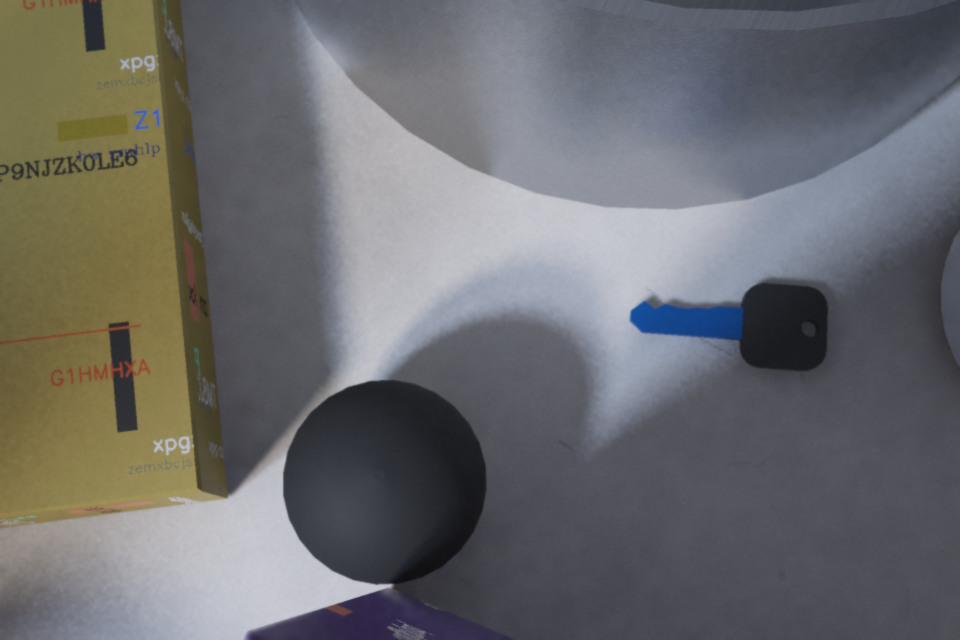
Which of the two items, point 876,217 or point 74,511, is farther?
point 876,217

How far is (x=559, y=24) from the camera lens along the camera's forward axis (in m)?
0.21

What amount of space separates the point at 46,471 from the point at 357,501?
6.5 cm

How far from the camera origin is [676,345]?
310 mm

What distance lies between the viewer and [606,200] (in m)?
0.31

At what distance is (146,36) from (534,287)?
0.337ft

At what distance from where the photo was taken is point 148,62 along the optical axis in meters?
0.29

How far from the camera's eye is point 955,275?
29.9 centimetres

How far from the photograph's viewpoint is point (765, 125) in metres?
0.25

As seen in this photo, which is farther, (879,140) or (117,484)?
(879,140)

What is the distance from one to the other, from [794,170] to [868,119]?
0.03 m

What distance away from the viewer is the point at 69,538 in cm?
30.0

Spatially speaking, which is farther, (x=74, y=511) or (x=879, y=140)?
(x=879, y=140)

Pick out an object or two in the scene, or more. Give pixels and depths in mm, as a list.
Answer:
- ball (384, 482): 261 mm

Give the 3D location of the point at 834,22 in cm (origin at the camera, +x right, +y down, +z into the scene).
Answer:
(5.4, -4.5, 20.2)

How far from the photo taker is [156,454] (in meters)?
0.27

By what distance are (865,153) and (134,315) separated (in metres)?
0.17

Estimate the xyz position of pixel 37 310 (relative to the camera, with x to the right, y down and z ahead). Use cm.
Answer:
(-9.2, -0.2, 27.7)
